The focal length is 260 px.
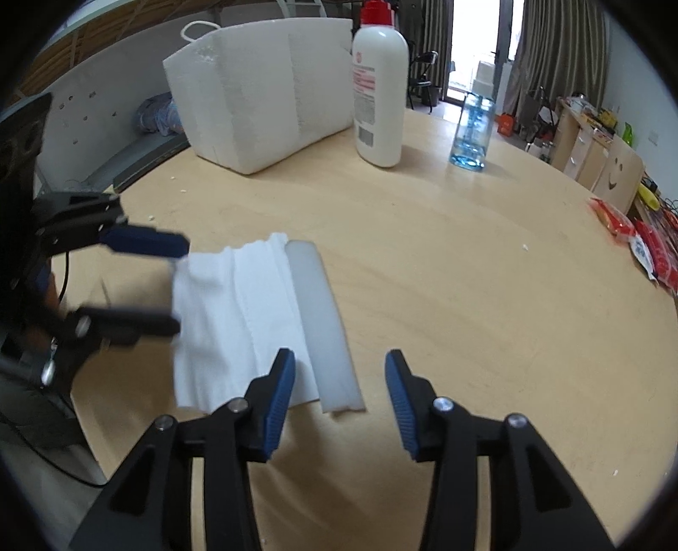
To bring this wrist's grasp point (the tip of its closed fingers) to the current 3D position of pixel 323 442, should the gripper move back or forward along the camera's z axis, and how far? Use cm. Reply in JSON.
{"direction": "back", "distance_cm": 1.9}

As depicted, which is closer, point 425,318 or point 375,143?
point 425,318

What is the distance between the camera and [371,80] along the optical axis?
16.5 cm

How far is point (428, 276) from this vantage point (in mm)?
163

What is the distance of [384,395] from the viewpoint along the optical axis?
12.3 centimetres

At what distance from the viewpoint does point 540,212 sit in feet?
0.663

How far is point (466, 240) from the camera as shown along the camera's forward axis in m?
0.179

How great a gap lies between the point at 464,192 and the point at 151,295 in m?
0.286

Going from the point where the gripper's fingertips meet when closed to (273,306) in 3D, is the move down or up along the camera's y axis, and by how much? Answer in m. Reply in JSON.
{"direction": "up", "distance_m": 0.026}

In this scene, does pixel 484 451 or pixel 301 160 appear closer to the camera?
pixel 484 451

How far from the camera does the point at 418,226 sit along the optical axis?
18.9 cm

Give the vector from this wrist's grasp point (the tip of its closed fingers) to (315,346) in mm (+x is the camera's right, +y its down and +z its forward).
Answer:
(-14, -6, 7)

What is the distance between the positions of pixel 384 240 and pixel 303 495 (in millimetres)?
167

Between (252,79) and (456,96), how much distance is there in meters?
3.699

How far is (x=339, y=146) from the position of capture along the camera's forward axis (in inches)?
10.66

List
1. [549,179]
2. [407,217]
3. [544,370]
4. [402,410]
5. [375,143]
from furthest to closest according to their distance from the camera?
[549,179], [375,143], [407,217], [544,370], [402,410]

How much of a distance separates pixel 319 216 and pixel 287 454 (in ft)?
0.547

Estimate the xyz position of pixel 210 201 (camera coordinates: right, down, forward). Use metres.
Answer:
(-0.128, -0.086, 0.225)

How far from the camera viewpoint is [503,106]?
210.3 cm

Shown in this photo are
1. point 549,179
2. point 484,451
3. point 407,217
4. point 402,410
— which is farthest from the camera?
point 549,179

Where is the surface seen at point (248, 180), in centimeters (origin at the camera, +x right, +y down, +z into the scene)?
(-9.3, -11.2, 24.0)

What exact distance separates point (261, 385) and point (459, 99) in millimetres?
3851

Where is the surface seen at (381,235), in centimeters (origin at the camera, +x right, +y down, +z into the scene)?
(3.0, -3.9, 18.5)

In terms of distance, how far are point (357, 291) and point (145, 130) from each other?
223.8 cm

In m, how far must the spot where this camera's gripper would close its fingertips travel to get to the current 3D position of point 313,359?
0.015

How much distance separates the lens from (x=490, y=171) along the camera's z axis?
24.2 centimetres
